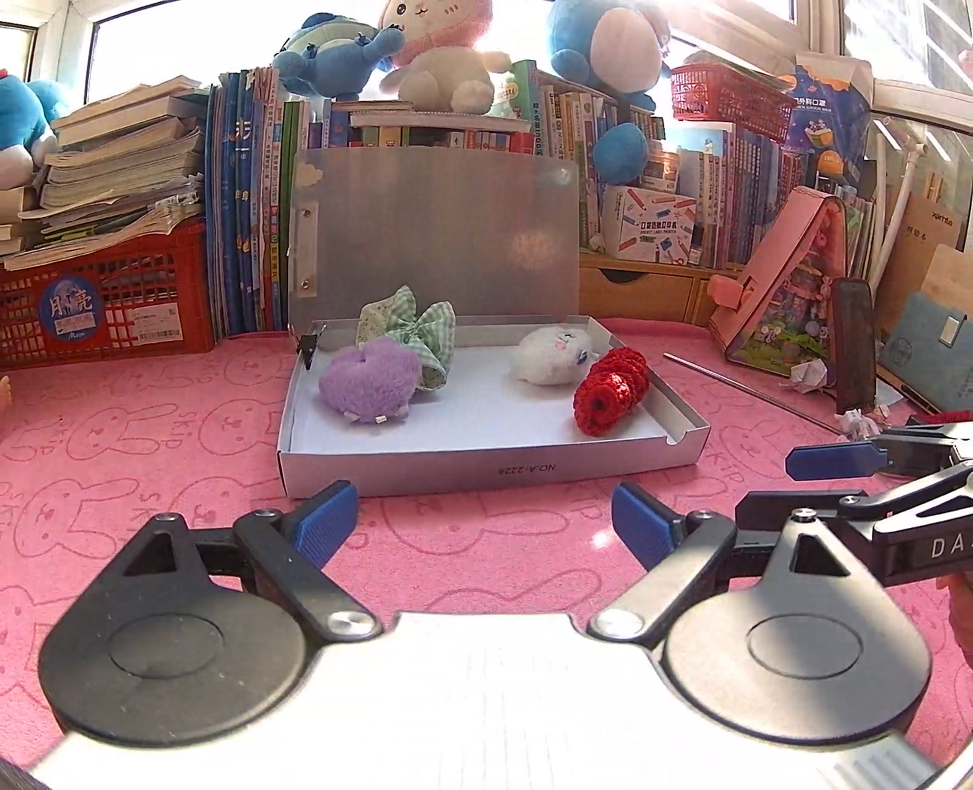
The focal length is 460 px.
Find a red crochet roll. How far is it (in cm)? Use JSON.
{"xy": [611, 392], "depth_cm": 32.4}
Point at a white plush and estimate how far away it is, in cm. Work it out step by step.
Pixel: (550, 358)
Edges: (512, 358), (596, 353)
Size in the image = √((596 - 512)² + (358 - 353)²) = 84 px
Physical size ≈ 7.7 cm
Depth = focal length × physical size / size in the image = 460 × 7.7 / 84 = 42.2 cm
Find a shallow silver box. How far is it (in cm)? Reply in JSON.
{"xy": [486, 471], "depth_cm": 27.1}
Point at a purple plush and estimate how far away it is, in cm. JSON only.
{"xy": [369, 382], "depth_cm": 32.6}
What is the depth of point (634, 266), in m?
0.550
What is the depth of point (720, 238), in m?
0.583
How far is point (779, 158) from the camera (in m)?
0.565
